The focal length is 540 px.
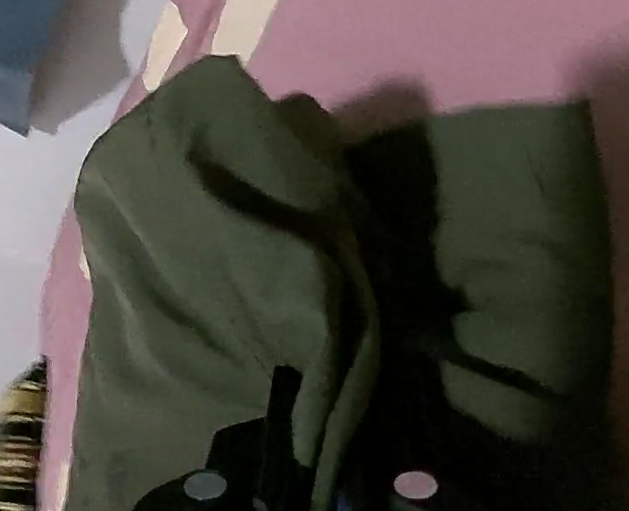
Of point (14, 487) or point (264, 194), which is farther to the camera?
point (14, 487)

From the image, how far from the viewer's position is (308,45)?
23.4cm

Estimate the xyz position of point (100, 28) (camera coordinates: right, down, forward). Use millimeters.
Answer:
(-323, -343, 725)

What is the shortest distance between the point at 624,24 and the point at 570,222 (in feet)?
0.161

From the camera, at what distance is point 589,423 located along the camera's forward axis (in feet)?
0.337

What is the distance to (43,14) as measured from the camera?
1.921 ft

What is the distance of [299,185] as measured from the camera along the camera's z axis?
13.2cm

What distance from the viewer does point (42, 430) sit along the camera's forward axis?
2.685 feet

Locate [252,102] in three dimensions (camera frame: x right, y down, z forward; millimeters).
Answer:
(-16, -40, 139)

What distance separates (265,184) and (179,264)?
3.2 centimetres

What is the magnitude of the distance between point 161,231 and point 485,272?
8.5 centimetres

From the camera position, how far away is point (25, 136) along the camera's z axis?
886mm

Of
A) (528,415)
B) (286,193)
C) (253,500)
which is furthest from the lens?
(286,193)

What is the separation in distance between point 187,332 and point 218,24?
0.276 m

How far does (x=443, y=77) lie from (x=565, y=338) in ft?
0.291

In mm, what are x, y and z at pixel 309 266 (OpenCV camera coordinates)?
(-1, 2, 120)

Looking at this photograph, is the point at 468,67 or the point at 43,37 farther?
the point at 43,37

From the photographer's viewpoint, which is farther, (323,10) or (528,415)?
(323,10)

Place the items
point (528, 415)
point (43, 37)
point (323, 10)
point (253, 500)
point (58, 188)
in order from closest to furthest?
point (253, 500)
point (528, 415)
point (323, 10)
point (43, 37)
point (58, 188)

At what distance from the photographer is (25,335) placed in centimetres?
121.7

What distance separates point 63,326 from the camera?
73.3 cm

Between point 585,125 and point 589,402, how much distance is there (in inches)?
2.46

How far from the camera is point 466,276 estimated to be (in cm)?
13.0
